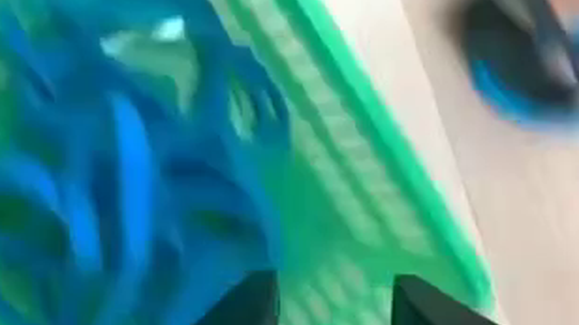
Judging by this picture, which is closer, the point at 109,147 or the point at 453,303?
the point at 453,303

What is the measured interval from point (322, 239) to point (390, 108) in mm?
48

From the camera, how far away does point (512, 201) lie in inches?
8.50

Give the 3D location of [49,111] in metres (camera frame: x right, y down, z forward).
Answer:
(-0.062, -0.013, 0.157)

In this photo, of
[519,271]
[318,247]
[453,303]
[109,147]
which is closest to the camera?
[453,303]

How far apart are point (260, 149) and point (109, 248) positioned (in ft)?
0.17

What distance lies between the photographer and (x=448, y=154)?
20.8 centimetres

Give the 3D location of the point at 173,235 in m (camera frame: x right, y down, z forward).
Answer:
(-0.032, 0.020, 0.168)

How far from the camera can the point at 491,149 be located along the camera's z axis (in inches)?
8.36

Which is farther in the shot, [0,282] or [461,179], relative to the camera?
[461,179]

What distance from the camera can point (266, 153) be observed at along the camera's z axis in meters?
0.18

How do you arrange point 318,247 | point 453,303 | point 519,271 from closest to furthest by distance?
point 453,303 < point 318,247 < point 519,271

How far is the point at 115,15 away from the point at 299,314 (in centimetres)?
10.5

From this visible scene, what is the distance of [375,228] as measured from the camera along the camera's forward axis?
0.20 meters

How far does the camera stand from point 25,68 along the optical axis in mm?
158

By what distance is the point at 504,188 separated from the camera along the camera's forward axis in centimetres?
21.5

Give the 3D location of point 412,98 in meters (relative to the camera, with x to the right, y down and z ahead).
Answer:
(0.040, -0.021, 0.202)

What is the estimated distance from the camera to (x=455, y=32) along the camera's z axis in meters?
0.20

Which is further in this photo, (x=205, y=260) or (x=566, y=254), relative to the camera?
(x=566, y=254)

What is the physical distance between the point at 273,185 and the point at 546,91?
0.309 feet

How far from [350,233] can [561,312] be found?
0.09 meters

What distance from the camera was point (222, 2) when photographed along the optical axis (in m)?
0.17
